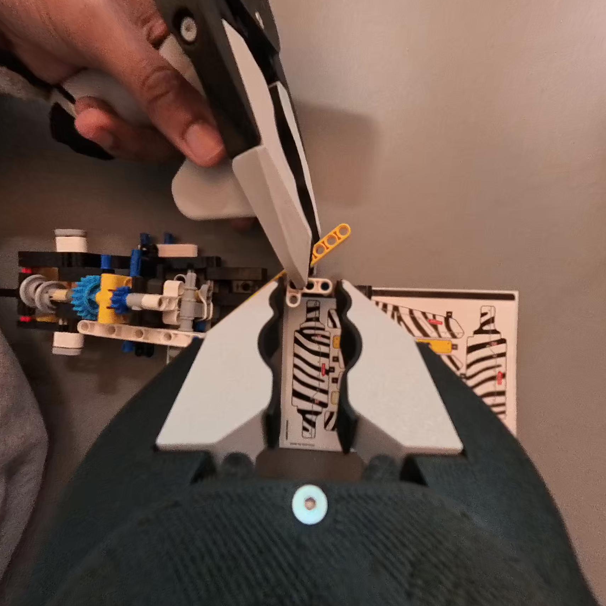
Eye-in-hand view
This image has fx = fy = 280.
[INFO] depth to the spot at <248, 427> (centimetres): 6.7
[INFO] farther object (the spot at <238, 49> | the spot at <237, 508>): spot at <238, 49>
[INFO] dist the spot at <485, 546> to the spot at <248, 427> (centimetres): 4.9
[INFO] Euclidean distance the spot at <238, 49> to the spot at <431, 380> (centimetres): 13.2
[INFO] lens-to-spot at <403, 448> distance (centimetres): 6.1
[INFO] the spot at <485, 546> distance from viewpoint (centimetres): 4.3
